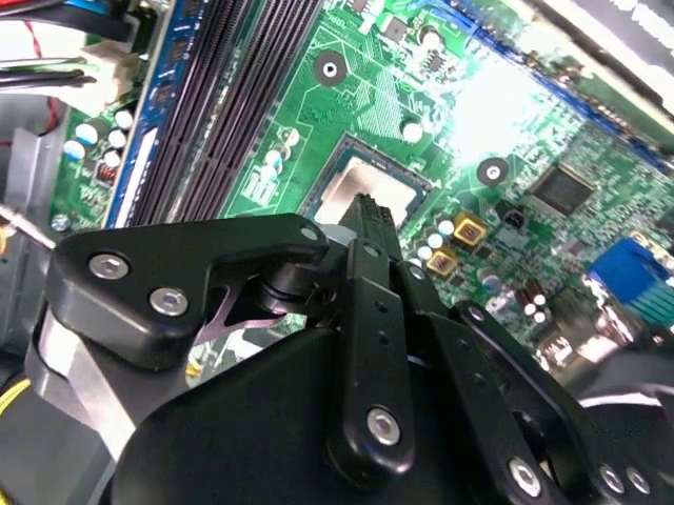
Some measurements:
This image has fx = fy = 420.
Query: Estimate how far the spot at pixel [490, 160] lies from the spot at pixel [614, 314] in the physical scene. A rough figure will do.
Result: The 3D distance between the spot at pixel [614, 314] and the spot at pixel [490, 160] comes to 9 centimetres.
Query: Looking at this photo, what's the depth of the cpu at [353, 189]? A rough figure will do.
Result: The picture puts the cpu at [353, 189] at a depth of 17 centimetres.
Query: Which is nearer to us in this shot, the spot at pixel [614, 314] or the spot at pixel [231, 318]?
Result: Of the two, the spot at pixel [614, 314] and the spot at pixel [231, 318], the one nearest the camera is the spot at pixel [231, 318].
Query: Next, the distance between the cpu at [353, 189] and the spot at pixel [231, 318]. A rough figure will do.
Result: The Euclidean distance from the cpu at [353, 189] to the spot at pixel [231, 318] measures 8 centimetres.
Query: Give the depth of the spot at pixel [210, 258] relative to the camera. A rough figure will do.
Result: In this image, the depth of the spot at pixel [210, 258] is roughly 9 centimetres.
